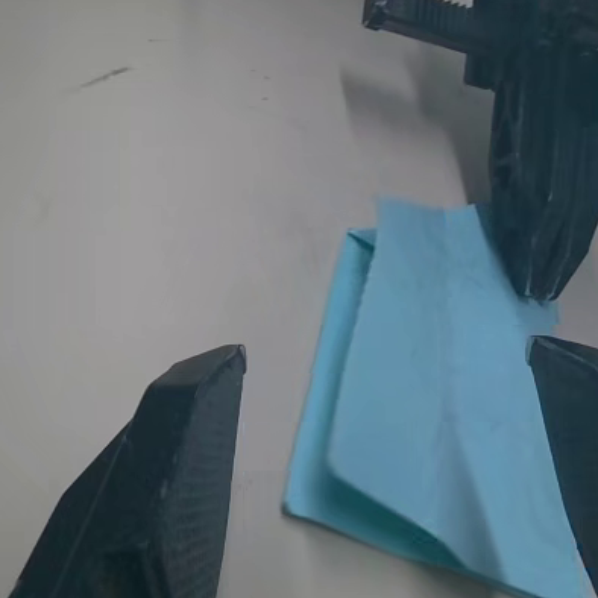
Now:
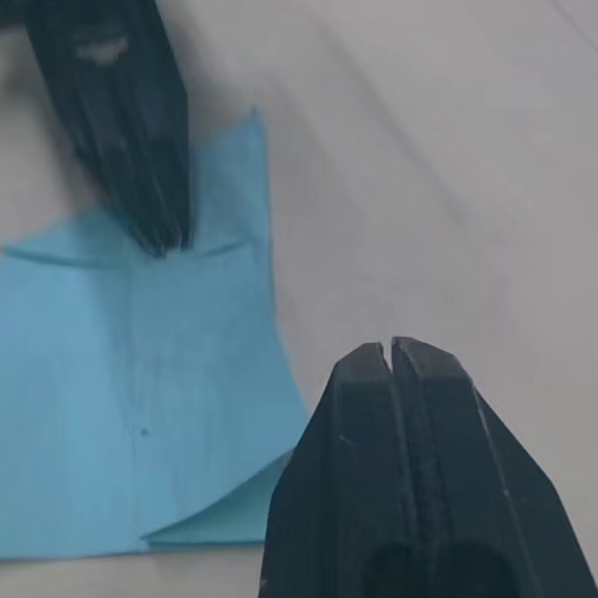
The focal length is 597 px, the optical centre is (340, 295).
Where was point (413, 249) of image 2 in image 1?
out of view
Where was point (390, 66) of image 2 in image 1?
out of view
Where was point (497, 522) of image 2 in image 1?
on the gripper
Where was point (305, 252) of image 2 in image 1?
out of view
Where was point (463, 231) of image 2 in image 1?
out of view
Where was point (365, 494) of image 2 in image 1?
on the gripper
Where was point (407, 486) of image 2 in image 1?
on the gripper
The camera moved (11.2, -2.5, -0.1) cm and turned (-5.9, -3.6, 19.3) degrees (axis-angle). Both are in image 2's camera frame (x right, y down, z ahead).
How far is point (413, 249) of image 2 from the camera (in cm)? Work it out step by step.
Match in image 1: out of view, so can't triangulate
Estimated depth ≈ 19.2 cm
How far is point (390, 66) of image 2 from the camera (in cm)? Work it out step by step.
Match in image 1: out of view, so can't triangulate
Estimated depth ≈ 24.4 cm
